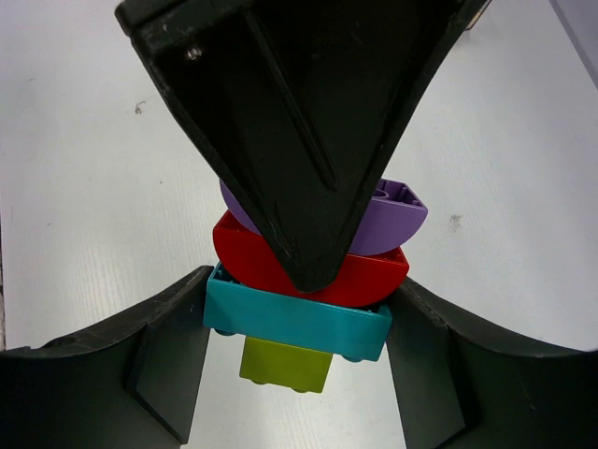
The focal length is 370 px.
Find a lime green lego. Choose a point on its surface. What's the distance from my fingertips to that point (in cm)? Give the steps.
Where the fingertips would meet: at (295, 274), depth ≈ 14.9 cm
Lime green lego: at (285, 365), depth ≈ 12.8 cm
Forward = object depth - fingertip depth = 12.8 - 14.9 = -2.1 cm
Right of the fingertips ≈ -0.4 cm
Down from the fingertips ≈ 2.9 cm
Distance = √(forward² + right² + down²) = √((-2.1)² + (-0.4)² + 2.9²) = 3.6 cm
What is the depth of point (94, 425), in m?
0.065
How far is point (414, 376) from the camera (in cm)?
10.1
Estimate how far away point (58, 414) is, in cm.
5.7
